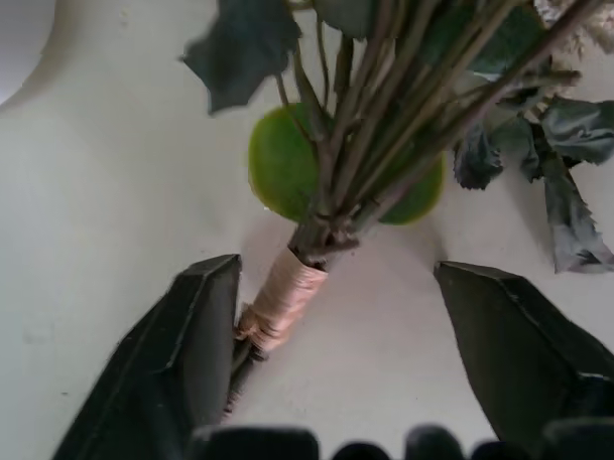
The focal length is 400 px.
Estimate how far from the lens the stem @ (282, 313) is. 9.8 cm.
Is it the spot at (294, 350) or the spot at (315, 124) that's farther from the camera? The spot at (294, 350).
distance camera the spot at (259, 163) 9.1 cm.
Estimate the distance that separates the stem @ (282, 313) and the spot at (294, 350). 2.0 cm.
